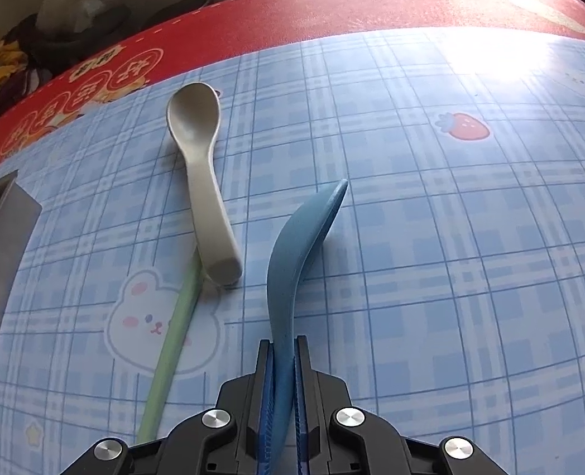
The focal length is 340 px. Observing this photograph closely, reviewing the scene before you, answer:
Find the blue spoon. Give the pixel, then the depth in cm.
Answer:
[296,250], 11.7 cm

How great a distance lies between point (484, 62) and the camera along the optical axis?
0.199 m

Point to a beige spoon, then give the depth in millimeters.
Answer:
(204, 178), 160 millimeters

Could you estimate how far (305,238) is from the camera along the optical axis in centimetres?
11.8

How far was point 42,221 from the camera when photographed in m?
0.217

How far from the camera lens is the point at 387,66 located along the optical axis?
0.695 ft

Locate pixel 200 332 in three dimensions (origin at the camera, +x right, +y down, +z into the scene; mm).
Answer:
(-39, 40, 140)

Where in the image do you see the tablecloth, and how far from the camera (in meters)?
[510,262], 0.124 meters

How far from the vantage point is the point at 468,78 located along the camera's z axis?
19.1 cm

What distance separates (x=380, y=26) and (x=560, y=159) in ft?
0.609

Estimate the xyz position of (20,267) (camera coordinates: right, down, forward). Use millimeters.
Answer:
(-203, 17, 198)

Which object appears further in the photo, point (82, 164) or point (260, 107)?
point (82, 164)

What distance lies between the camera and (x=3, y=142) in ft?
1.206

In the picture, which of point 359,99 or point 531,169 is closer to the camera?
point 531,169

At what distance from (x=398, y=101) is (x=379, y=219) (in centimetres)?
8.7

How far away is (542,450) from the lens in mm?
82

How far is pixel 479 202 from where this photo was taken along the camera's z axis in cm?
14.2

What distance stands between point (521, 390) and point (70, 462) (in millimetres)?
203

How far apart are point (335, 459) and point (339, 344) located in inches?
2.47

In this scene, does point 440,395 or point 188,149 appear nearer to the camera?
point 440,395
